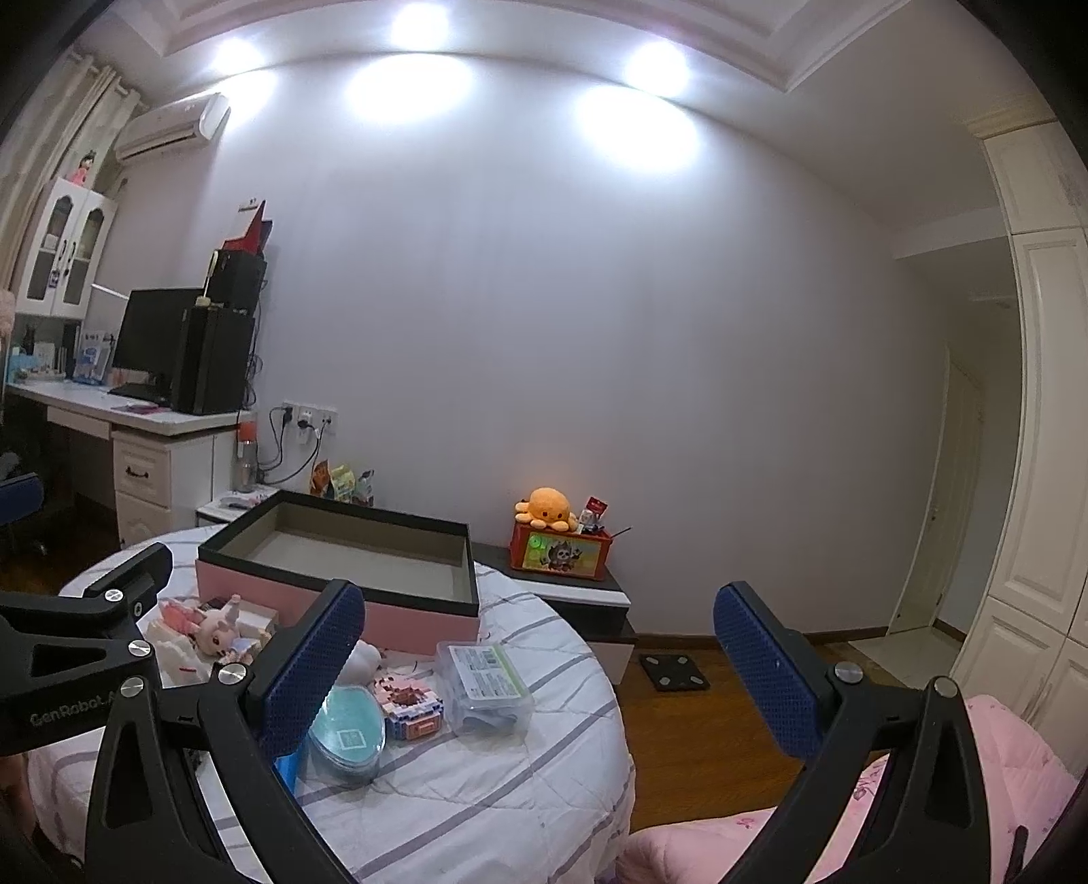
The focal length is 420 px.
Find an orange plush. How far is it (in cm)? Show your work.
Location: (545, 508)
Edge pixels: (515, 504), (570, 511)
Apparent size = √((570 − 515)² + (511 − 504)²) = 55 px
Actual size ≈ 19.0 cm
Distance = focal length × actual size / apparent size = 420 × 19.0 / 55 = 145.1 cm
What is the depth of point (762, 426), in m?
1.65
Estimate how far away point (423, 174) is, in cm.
131.5
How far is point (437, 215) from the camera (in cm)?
135.5
